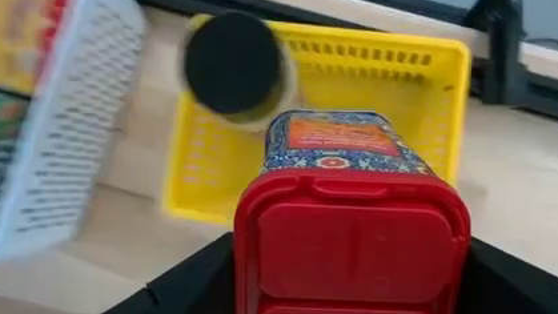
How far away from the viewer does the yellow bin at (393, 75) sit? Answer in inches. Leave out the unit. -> 10.6
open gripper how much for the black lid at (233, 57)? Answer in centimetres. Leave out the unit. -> 3.9
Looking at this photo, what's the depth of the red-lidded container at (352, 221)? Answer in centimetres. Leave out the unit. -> 8.1
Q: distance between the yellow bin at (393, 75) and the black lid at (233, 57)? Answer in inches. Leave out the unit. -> 4.9
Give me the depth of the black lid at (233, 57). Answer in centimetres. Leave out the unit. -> 17.7
